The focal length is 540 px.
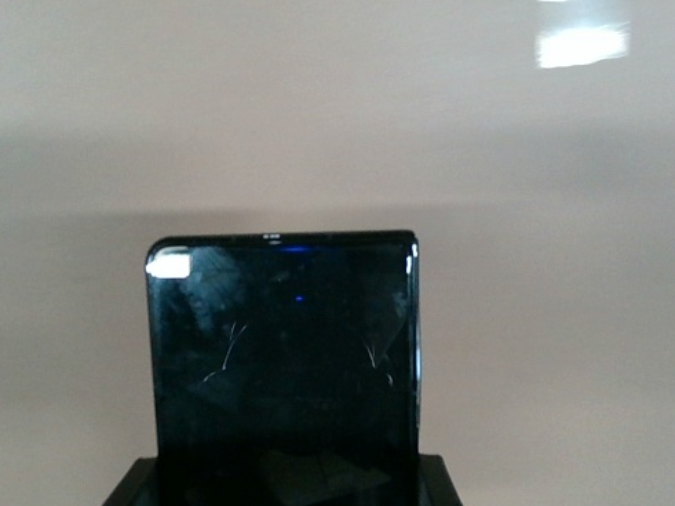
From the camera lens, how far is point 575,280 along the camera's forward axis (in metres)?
0.27

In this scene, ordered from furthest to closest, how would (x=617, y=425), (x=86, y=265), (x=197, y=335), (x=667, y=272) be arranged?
(x=617, y=425)
(x=667, y=272)
(x=86, y=265)
(x=197, y=335)

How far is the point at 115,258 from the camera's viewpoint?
23.5 centimetres

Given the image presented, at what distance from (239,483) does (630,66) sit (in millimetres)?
243

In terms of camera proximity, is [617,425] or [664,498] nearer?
[617,425]

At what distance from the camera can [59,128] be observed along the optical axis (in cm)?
21.8

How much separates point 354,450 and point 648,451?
0.838ft

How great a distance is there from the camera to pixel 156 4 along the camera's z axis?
0.696ft

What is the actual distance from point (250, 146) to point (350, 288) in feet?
0.39

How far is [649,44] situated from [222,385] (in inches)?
9.47

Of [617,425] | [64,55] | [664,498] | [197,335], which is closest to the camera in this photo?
[197,335]

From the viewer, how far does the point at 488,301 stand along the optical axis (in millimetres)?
269

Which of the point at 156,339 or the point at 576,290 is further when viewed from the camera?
the point at 576,290

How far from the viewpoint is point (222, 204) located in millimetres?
237

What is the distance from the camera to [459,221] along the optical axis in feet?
0.84

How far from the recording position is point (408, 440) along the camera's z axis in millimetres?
141

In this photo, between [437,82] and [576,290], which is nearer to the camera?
[437,82]

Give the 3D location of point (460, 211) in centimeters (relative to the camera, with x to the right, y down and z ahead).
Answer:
(5.8, -1.9, 25.5)

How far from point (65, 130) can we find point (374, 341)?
0.16 meters

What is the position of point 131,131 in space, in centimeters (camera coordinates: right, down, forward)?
(-8.6, -5.1, 22.3)

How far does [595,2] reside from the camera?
0.782ft

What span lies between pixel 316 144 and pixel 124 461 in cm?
18.3

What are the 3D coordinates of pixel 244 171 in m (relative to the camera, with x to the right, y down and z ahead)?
(-0.041, -0.035, 0.235)
